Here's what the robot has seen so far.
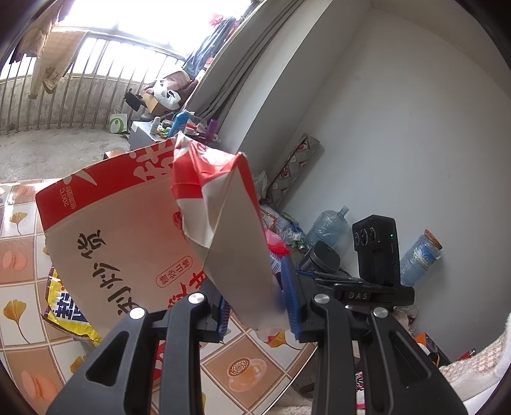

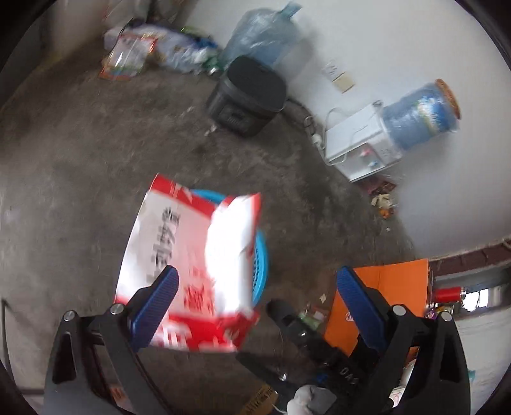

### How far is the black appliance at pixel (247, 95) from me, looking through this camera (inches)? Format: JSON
{"estimate_in": 20.5}

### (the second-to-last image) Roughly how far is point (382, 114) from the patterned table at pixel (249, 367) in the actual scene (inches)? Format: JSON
{"estimate_in": 74.4}

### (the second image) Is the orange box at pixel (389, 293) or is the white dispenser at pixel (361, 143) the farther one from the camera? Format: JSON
{"estimate": "white dispenser"}

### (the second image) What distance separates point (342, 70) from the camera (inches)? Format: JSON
{"estimate_in": 28.9}

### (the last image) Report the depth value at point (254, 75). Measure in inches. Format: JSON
{"estimate_in": 22.0}

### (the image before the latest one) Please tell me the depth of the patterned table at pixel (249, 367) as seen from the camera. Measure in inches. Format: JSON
{"estimate_in": 9.2}

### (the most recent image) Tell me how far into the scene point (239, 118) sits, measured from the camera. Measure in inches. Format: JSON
{"estimate_in": 23.8}

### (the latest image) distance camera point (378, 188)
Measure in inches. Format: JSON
{"estimate_in": 47.6}

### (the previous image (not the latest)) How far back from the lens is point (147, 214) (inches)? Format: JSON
{"estimate_in": 4.9}

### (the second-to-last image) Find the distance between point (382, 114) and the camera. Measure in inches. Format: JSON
{"estimate_in": 50.7}

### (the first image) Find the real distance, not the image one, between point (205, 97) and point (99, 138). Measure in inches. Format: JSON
{"estimate_in": 45.6}

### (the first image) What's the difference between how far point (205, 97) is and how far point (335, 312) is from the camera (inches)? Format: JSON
{"estimate_in": 48.3}

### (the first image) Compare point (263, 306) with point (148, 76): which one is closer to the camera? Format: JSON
{"estimate": "point (263, 306)"}

